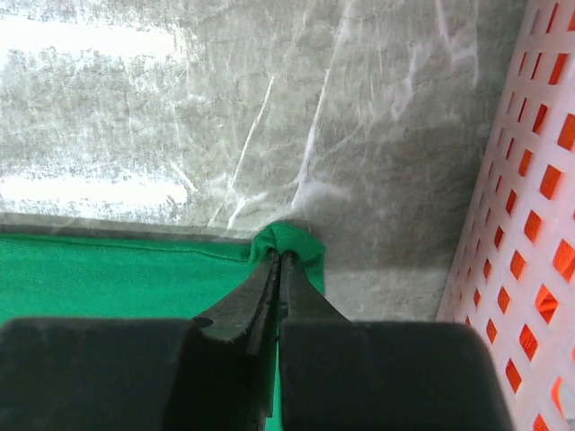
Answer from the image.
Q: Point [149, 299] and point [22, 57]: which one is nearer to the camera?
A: Point [22, 57]
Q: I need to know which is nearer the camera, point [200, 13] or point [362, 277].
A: Point [200, 13]
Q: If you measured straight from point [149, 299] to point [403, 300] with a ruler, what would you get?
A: 11.7 cm
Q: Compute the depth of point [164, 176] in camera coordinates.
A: 13.3 cm
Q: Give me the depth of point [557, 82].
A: 9.1 cm
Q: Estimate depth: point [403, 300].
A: 16.5 cm
